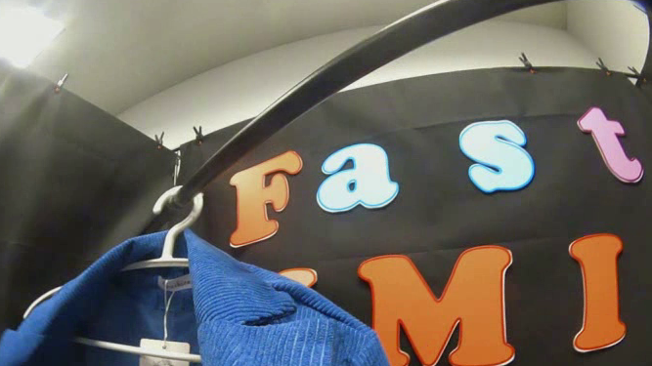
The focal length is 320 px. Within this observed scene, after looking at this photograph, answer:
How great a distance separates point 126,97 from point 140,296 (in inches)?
98.68

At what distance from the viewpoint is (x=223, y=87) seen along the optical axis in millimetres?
1803

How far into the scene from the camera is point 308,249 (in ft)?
2.98

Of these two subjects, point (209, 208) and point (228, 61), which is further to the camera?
point (228, 61)

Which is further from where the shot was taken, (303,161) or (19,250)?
(303,161)

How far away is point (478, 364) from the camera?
1.803 feet

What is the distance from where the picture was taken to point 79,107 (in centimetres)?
88.5

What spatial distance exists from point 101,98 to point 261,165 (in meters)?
1.97

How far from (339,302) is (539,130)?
81.9 centimetres

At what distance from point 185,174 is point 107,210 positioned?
0.43m

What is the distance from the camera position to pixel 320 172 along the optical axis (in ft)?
3.36

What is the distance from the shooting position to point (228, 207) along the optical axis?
3.723 ft

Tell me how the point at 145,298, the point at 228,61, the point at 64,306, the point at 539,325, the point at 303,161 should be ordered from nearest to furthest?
1. the point at 64,306
2. the point at 145,298
3. the point at 539,325
4. the point at 303,161
5. the point at 228,61

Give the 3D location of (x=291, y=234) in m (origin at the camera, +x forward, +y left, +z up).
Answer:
(0.959, 0.106, -0.183)

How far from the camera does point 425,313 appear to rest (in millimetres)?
673

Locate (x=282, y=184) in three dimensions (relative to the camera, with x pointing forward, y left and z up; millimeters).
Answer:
(1066, 146, -6)

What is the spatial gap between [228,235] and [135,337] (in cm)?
86.5

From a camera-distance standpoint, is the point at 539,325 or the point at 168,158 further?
the point at 168,158

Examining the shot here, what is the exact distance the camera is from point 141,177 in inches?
43.86

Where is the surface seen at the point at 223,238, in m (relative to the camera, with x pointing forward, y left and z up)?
(1.077, 0.373, -0.223)

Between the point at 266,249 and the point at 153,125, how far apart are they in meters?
1.58

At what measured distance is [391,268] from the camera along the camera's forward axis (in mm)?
772

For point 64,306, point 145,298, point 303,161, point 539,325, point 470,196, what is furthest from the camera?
point 303,161
